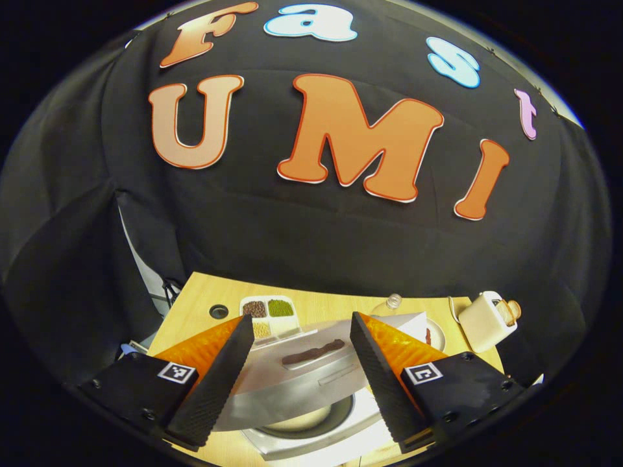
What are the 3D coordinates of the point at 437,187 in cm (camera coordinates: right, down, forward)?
(34.1, -14.0, 47.2)

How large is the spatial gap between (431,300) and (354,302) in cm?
33.9

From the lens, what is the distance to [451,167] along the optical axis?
43.3 cm

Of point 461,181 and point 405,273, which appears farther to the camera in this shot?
point 405,273

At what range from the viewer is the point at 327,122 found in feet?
1.287

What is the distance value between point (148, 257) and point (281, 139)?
80.8 cm

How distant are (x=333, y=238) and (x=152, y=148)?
653mm

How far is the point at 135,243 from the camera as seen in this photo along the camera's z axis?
2.115 ft

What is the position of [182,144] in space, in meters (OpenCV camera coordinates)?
(-0.345, -0.275, 0.432)

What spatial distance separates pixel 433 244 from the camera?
0.581m

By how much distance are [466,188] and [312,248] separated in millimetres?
513

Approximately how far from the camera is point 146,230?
64.9 cm

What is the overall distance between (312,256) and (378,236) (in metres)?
0.210

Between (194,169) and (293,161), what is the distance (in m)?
0.284

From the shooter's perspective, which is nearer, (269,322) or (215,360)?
(215,360)

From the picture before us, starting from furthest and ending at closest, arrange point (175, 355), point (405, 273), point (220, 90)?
point (405, 273)
point (220, 90)
point (175, 355)

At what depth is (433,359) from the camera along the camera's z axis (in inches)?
2.91

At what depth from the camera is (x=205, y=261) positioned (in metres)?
0.705

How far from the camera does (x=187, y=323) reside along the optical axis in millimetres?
445

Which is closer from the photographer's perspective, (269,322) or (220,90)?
(220,90)

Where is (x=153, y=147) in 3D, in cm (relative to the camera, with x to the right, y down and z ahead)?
(-48.4, -30.9, 45.0)

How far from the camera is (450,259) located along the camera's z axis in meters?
0.617

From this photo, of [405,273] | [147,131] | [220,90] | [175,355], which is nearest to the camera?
[175,355]
